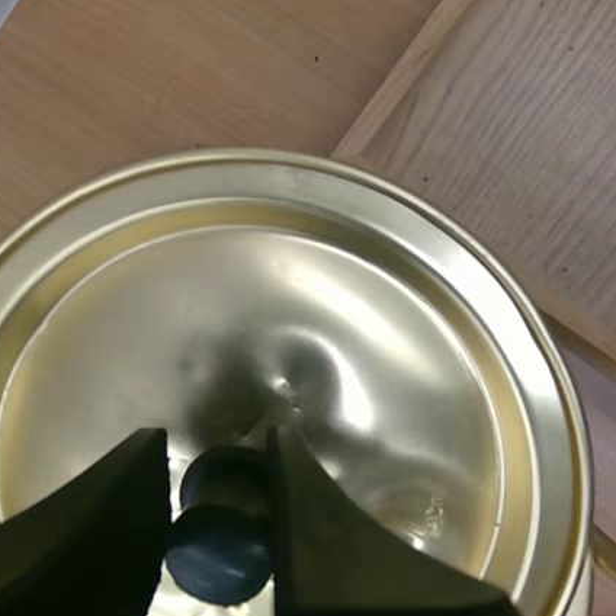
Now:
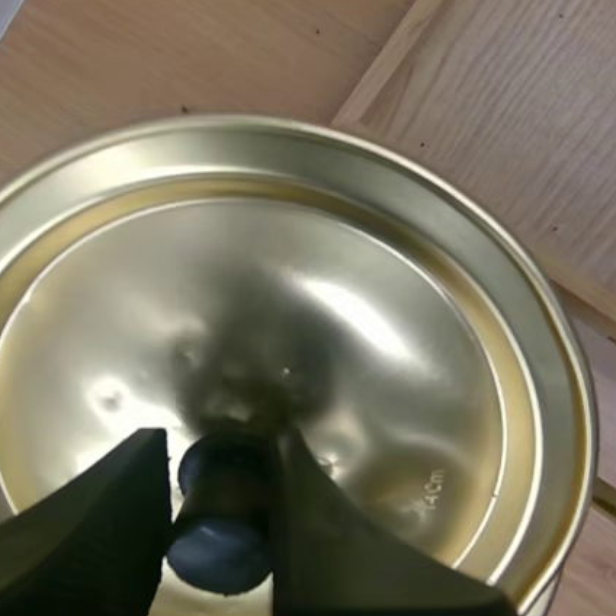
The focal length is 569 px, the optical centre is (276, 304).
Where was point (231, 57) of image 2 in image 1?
[225, 82]
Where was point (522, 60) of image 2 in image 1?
[530, 93]
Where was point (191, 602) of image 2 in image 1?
out of view
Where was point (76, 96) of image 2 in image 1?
[60, 119]
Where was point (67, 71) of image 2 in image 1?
[51, 93]
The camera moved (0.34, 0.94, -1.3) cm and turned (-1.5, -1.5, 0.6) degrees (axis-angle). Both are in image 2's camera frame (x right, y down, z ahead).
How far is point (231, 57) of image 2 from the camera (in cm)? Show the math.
Match in image 1: (225, 82)
Lens distortion: small
Without the rotation = (225, 82) rotated by (1.5, 1.5, -0.6) degrees = (237, 66)
Disparity in y = 66 − 57 = 9 px, too small to triangulate
Estimated depth ≈ 23.2 cm
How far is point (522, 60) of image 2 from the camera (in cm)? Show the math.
Match in image 1: (530, 93)
Lens distortion: small
Without the rotation = (530, 93) rotated by (1.5, 1.5, -0.6) degrees = (548, 70)
Disparity in x = 548 − 522 = 26 px
Pixels from centre = 548 − 276 = 272 px
Depth = (focal length × move right − pixels from centre × move ahead) ÷ disparity = (569 × 0.34 − 272 × (-1.3)) ÷ 26 = (193.46 − (-353.6)) ÷ 26 = 547.06 ÷ 26 = 21.0 cm
